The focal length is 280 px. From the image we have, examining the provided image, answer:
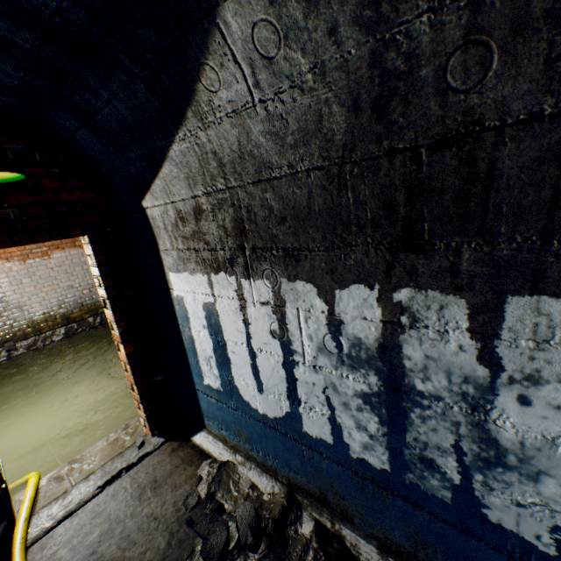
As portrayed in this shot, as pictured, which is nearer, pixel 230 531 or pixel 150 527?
pixel 230 531

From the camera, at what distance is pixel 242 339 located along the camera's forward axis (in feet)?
6.29

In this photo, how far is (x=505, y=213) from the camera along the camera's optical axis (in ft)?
2.80

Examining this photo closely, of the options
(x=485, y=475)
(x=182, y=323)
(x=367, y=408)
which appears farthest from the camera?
(x=182, y=323)

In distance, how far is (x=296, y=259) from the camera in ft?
4.65

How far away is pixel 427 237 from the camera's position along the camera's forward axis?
39.7 inches

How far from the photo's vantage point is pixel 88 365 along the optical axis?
5.50 meters

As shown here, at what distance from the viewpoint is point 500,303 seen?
93 centimetres

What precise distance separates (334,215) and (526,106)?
652mm

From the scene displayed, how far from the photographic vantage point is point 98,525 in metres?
2.14

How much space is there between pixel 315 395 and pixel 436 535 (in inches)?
33.2

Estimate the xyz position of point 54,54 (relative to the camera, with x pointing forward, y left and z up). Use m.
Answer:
(1.36, 1.09, 1.09)

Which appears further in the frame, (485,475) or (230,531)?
(230,531)

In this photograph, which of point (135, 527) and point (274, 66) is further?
point (135, 527)

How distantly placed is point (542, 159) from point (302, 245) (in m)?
0.87

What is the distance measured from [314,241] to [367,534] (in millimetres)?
1787

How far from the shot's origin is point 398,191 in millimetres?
1019

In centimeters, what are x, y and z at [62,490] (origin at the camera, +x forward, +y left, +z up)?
(246, 191, -184)

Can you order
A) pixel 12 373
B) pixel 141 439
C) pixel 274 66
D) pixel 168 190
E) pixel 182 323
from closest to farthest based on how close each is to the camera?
1. pixel 274 66
2. pixel 168 190
3. pixel 182 323
4. pixel 141 439
5. pixel 12 373

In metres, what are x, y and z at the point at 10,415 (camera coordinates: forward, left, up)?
(4.46, 4.29, -2.16)

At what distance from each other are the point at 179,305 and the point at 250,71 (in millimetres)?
1768

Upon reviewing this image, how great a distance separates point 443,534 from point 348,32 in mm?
2118

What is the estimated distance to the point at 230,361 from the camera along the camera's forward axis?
82.6 inches
